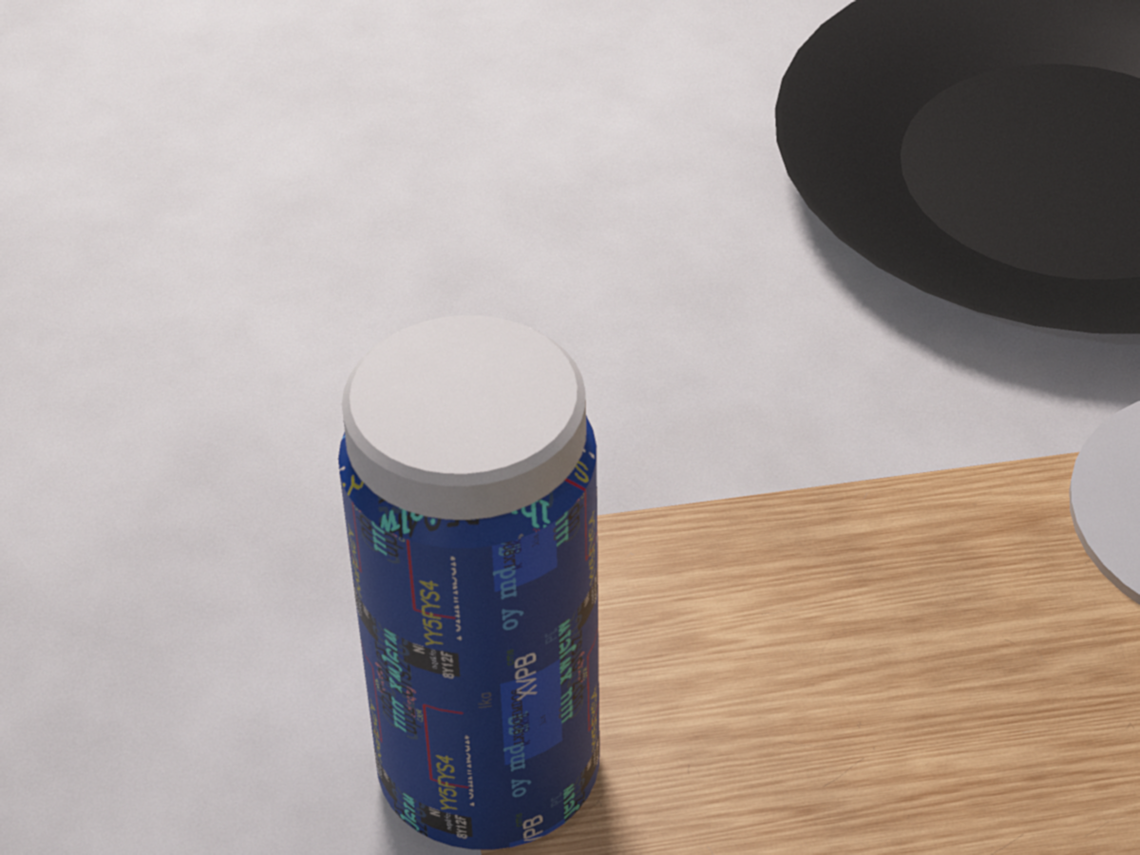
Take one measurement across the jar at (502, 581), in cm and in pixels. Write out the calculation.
True size ≈ 6.0 cm
Edges: (354, 583), (598, 581)
Size in the image = sqrt((598 - 354)^2 + (583 - 581)^2) = 244 px
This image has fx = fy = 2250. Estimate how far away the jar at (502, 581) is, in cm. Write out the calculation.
Distance = focal length * true size / size in the image = 2250 * 6.0 / 244 = 55.3 cm
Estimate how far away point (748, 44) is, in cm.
86.6
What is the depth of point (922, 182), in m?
0.798
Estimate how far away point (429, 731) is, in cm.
56.6
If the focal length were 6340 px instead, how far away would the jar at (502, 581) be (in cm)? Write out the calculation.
Distance = focal length * true size / size in the image = 6340 * 6.0 / 244 = 155.9 cm
